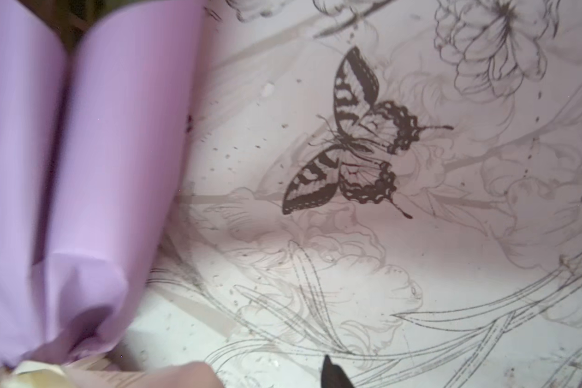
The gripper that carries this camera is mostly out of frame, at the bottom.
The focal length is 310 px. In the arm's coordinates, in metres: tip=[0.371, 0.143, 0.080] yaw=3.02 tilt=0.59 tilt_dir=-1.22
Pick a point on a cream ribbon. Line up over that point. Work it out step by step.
Cream ribbon: pixel (167, 386)
Spot straight below the gripper: (298, 311)
Gap right in the picture ≈ -0.019 m
Gap up in the picture ≈ 0.006 m, ignoring height (the point only appears below the landing spot because of the viewpoint)
Picture right, in the arm's axes = (cos(yaw), sin(yaw)) = (cos(3.02), sin(3.02)) = (-0.993, 0.121)
Picture up, in the arm's axes = (-sin(yaw), cos(yaw)) = (-0.121, -0.993)
Move = gap right · picture right + gap up · picture up = -0.019 · (-0.993, 0.121) + 0.006 · (-0.121, -0.993) = (0.018, -0.008) m
Target = tip + move = (0.371, 0.143) + (0.018, -0.008) = (0.389, 0.135) m
Distance to move = √(0.018² + (-0.008)²) = 0.01970 m
Lined up to begin with (within 0.02 m)? 0.01970 < 0.02, so yes
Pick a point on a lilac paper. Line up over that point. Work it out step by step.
Lilac paper: pixel (44, 302)
Spot straight below the gripper: (298, 311)
Gap right in the picture ≈ -0.100 m
Gap up in the picture ≈ 0.015 m
Picture right, in the arm's axes = (cos(yaw), sin(yaw)) = (cos(3.02), sin(3.02)) = (-0.993, 0.121)
Picture up, in the arm's axes = (-sin(yaw), cos(yaw)) = (-0.121, -0.993)
Move = gap right · picture right + gap up · picture up = -0.100 · (-0.993, 0.121) + 0.015 · (-0.121, -0.993) = (0.097, -0.027) m
Target = tip + move = (0.371, 0.143) + (0.097, -0.027) = (0.468, 0.116) m
Distance to move = √(0.097² + (-0.027)²) = 0.101 m
Lined up to begin with (within 0.02 m)? 0.101 ≥ 0.02, so no
